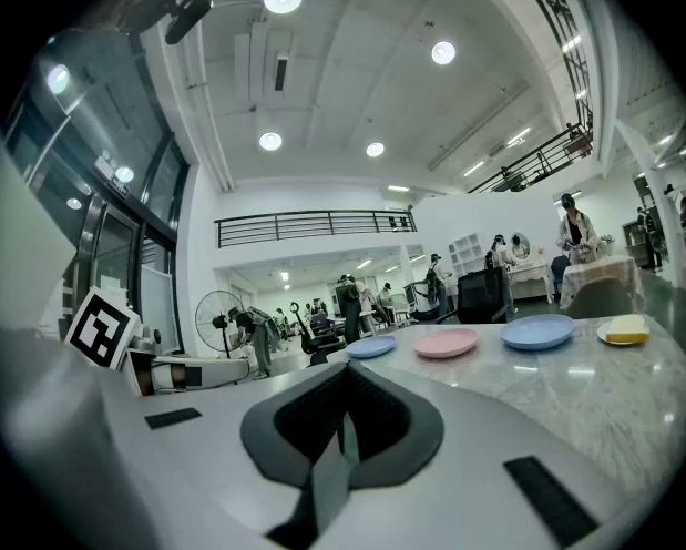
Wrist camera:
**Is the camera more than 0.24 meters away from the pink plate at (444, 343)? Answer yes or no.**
Yes.

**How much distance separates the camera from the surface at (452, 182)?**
About 6.55 meters.

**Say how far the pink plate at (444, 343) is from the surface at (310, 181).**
approx 5.19 meters

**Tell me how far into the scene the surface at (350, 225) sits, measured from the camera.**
Roughly 4.61 meters from the viewpoint.

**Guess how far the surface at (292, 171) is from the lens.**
4.29 meters.

